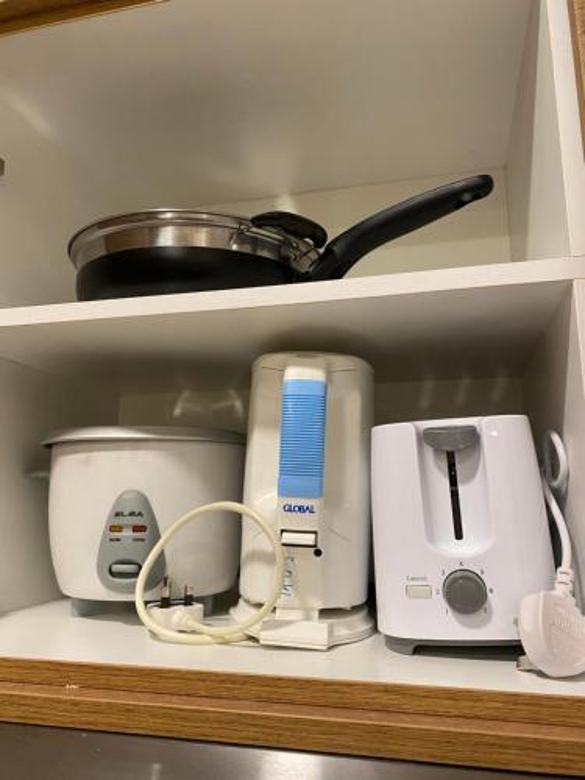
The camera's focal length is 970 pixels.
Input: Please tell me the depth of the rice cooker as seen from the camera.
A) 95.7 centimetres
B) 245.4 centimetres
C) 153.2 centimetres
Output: A
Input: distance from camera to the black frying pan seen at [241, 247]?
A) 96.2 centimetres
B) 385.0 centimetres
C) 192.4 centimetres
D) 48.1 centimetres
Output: A
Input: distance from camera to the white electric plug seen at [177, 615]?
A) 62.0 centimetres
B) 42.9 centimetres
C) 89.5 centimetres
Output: C
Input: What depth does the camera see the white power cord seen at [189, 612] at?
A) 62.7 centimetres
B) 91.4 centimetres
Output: B
